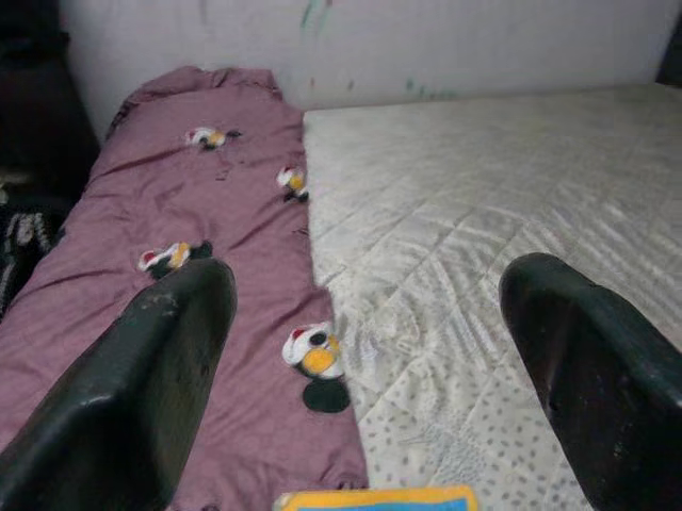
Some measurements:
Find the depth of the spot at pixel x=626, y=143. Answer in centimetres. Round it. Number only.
108
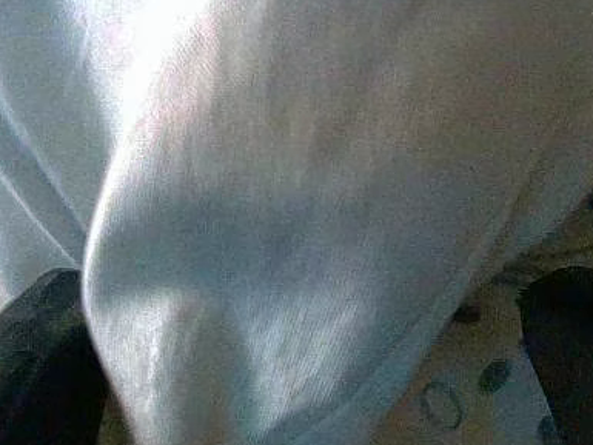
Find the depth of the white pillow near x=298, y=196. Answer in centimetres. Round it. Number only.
7
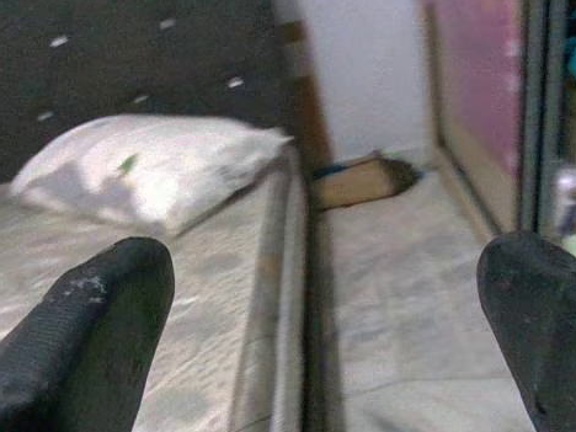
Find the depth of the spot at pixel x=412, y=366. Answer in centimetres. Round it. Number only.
109
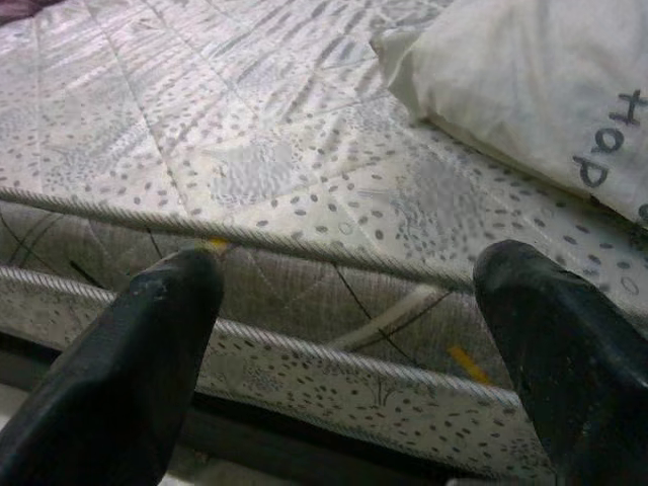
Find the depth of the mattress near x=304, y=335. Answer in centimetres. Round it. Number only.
29
